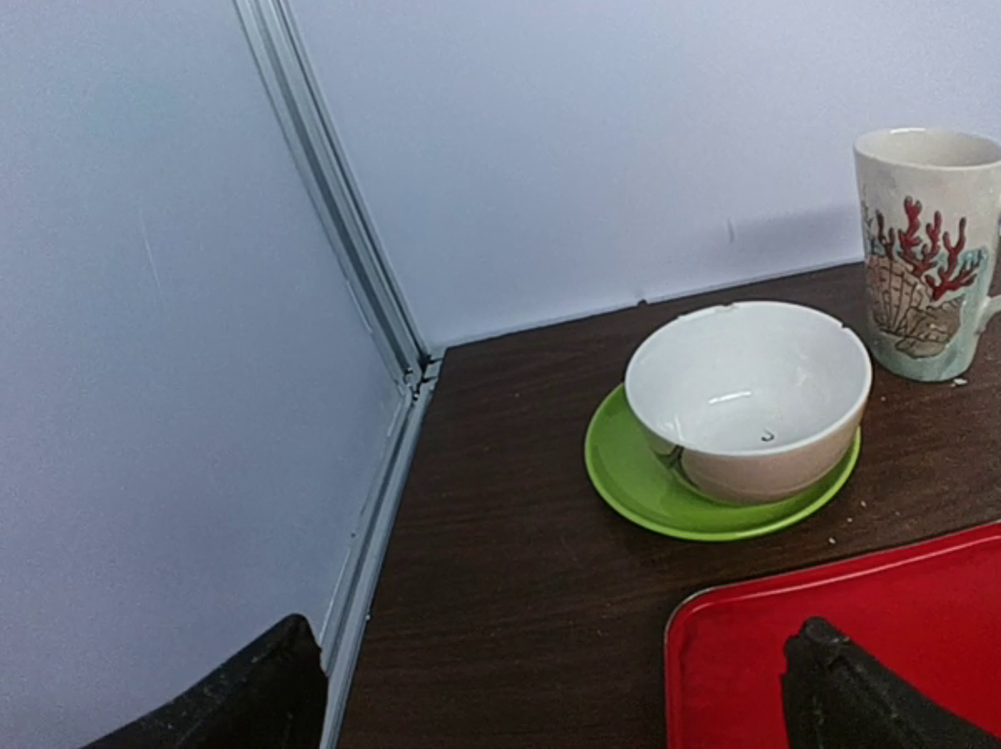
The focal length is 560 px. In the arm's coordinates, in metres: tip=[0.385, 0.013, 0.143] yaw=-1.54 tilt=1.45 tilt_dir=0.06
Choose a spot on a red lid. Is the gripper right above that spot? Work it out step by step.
Red lid: at (933, 633)
Spot straight below the gripper: below the image
Error right in the image ≈ 0.129 m
Error up in the image ≈ 0.043 m
Image right, in the arm's axes = (cos(yaw), sin(yaw)) = (cos(-1.54), sin(-1.54)) = (0.031, -1.000)
Image up, in the arm's axes = (-sin(yaw), cos(yaw)) = (1.000, 0.031)
Move = error right × image right + error up × image up = 0.129 × (0.031, -1.000) + 0.043 × (1.000, 0.031) = (0.047, -0.128) m
Target = tip + move = (0.385, 0.013) + (0.047, -0.128) = (0.432, -0.115) m
Length of the move = √(0.047² + (-0.128)²) = 0.136 m
Lined up (within 0.02 m)? 0.136 ≥ 0.02, so no
